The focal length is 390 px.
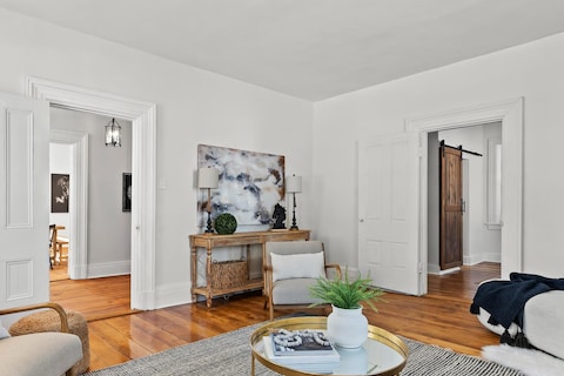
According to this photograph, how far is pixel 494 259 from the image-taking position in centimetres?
799

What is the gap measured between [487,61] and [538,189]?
144 centimetres

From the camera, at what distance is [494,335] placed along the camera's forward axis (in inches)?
134

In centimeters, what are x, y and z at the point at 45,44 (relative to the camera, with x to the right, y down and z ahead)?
(-207, -125, 330)

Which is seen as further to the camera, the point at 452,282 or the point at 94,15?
the point at 452,282

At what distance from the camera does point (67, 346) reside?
1858 mm

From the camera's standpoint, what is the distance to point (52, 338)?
1851mm

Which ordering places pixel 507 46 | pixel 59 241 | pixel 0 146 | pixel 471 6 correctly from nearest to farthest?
pixel 0 146 < pixel 471 6 < pixel 507 46 < pixel 59 241

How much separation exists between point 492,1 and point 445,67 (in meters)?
1.44

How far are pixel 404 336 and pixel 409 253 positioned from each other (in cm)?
177

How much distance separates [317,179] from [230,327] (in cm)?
301

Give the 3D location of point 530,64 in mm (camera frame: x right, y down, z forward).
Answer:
(2413, -1201, 4155)

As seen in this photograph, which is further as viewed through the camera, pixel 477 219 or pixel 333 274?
pixel 477 219

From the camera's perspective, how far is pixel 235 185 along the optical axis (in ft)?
15.9

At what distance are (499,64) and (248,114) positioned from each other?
2794mm

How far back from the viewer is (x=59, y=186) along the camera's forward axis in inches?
302

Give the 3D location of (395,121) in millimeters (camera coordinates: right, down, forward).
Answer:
(1420, -831, 5179)

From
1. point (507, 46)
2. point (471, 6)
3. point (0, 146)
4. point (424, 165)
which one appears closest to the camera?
point (0, 146)

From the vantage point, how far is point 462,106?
4.60 meters

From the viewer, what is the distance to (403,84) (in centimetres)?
511

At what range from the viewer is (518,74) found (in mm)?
4227

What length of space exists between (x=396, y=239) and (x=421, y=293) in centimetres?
71

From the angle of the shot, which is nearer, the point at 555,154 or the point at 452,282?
the point at 555,154
